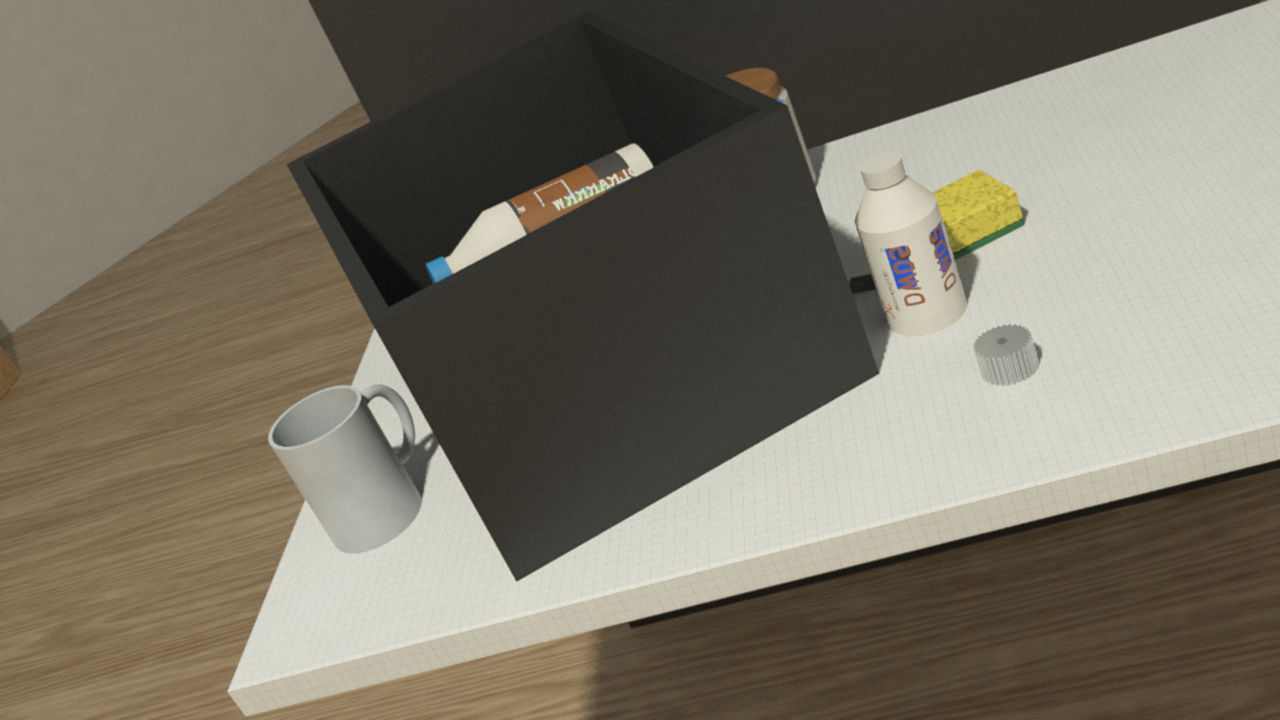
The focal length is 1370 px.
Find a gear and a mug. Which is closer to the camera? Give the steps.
Gear: at (1006, 355), depth ≈ 91.8 cm
Mug: at (349, 465), depth ≈ 101.8 cm
Depths: 91.8 < 101.8
Closer: gear
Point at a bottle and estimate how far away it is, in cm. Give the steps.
Position in the image: (907, 249)
Edge pixels: (876, 154), (935, 331)
Span in the image = √((935 − 876)² + (331 − 154)²) = 187 px
Real span ≈ 13.9 cm
Depth = focal length × real span ÷ span in the image = 1370 × 13.9 ÷ 187 = 101.8 cm
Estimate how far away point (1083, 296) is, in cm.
98.3
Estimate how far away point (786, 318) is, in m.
0.951
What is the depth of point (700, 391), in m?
0.948
